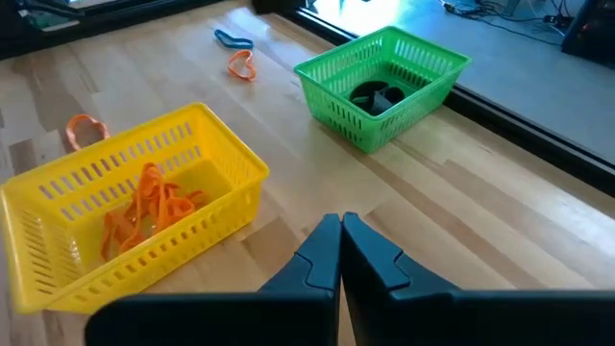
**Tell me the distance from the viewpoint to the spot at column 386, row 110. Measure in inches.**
11.3

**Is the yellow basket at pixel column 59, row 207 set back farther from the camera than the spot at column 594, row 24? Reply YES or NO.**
NO.

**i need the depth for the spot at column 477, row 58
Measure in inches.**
82.5

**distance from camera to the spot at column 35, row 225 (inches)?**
8.3

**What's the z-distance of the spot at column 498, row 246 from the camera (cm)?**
24.0

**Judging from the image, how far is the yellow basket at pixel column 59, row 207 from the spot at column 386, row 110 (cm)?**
28.0

